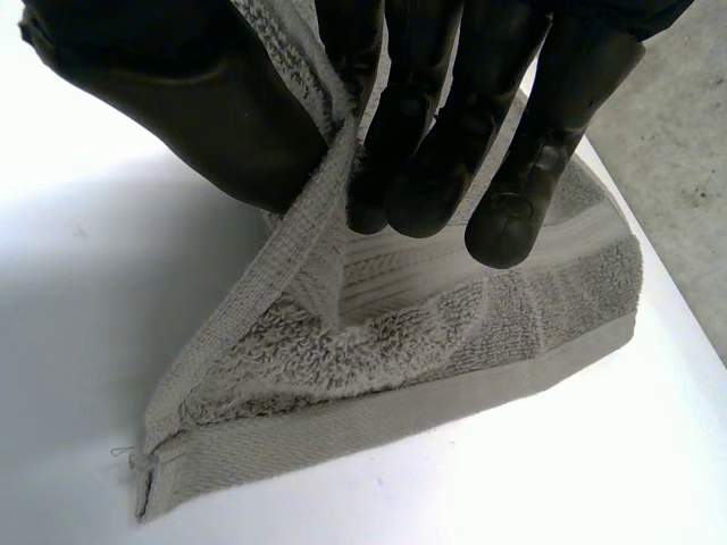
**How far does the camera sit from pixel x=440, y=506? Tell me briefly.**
Roughly 16.7 cm from the viewpoint.

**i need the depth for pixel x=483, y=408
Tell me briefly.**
About 20.2 cm from the camera.

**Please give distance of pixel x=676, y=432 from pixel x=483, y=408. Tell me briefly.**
Looks like 24.7 cm.

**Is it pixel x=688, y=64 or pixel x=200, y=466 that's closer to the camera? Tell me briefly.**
pixel x=200, y=466

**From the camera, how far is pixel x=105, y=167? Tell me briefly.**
Maybe 14.3 cm.

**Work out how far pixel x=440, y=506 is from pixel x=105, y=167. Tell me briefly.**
About 16.7 cm apart.

